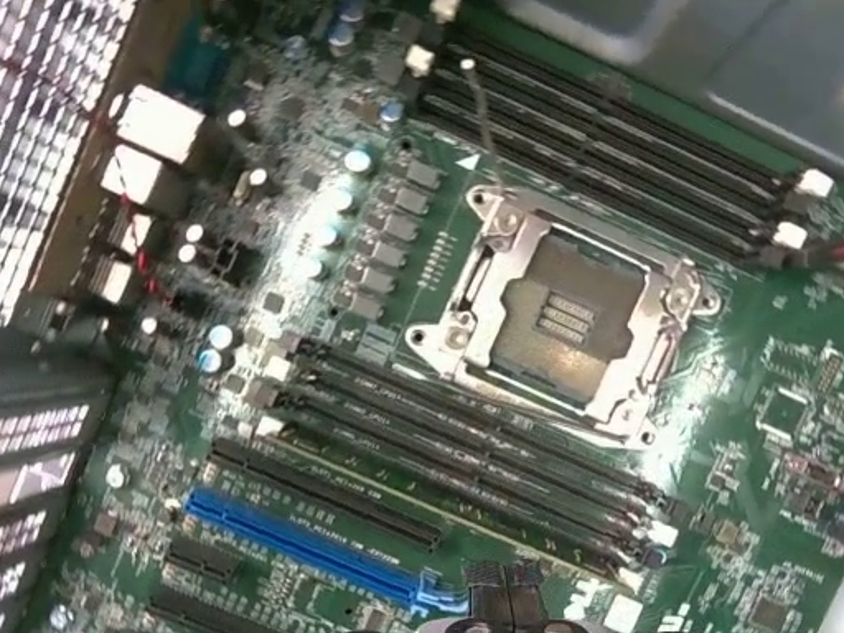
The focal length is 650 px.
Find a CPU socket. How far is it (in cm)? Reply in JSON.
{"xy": [562, 323], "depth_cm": 24.3}
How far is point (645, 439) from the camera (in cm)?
24.8
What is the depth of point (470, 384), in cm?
24.3
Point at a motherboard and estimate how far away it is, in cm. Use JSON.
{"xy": [478, 305], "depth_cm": 23.7}
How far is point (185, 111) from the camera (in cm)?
20.6
